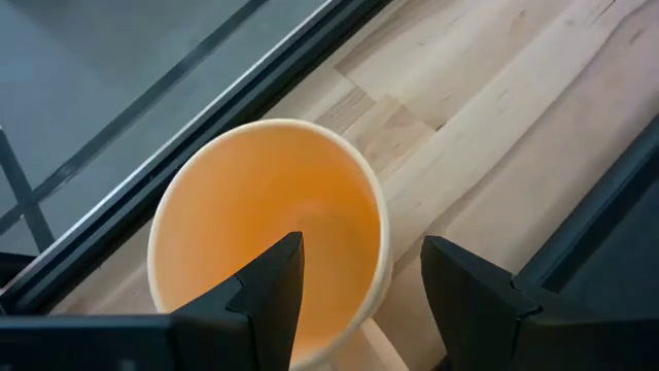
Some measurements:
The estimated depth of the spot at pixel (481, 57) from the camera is 0.25 m.
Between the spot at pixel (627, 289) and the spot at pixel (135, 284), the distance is 0.30 m.
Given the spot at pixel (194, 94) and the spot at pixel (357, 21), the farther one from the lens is the spot at pixel (194, 94).
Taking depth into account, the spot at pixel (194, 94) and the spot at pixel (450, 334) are 1.38 m apart.
